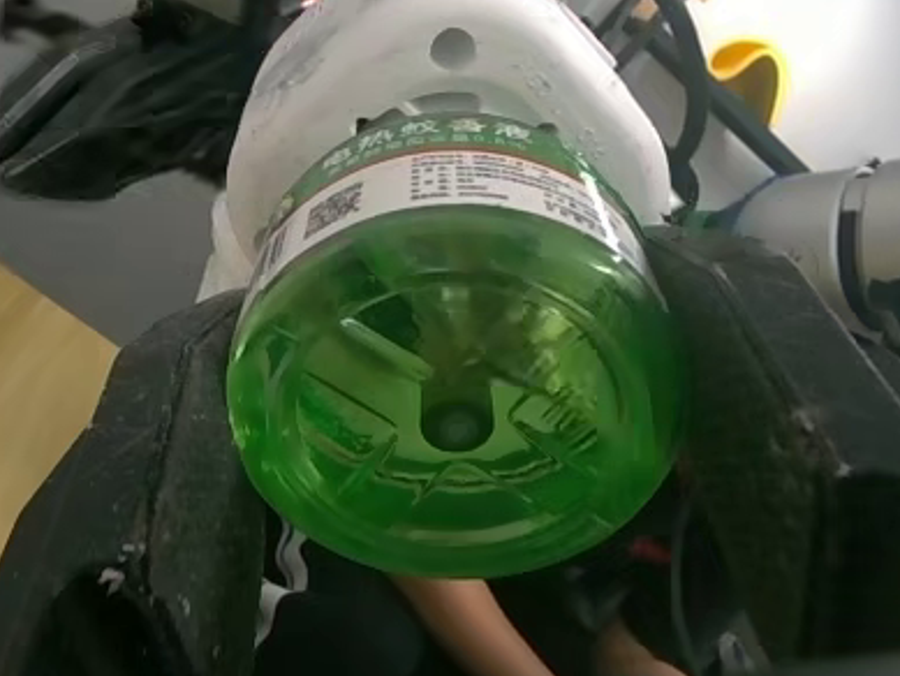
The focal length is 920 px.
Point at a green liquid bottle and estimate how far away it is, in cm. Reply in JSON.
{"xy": [454, 376], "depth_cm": 8.3}
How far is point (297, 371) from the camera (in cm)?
8.1
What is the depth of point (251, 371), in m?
0.081
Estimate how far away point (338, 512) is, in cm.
8.8
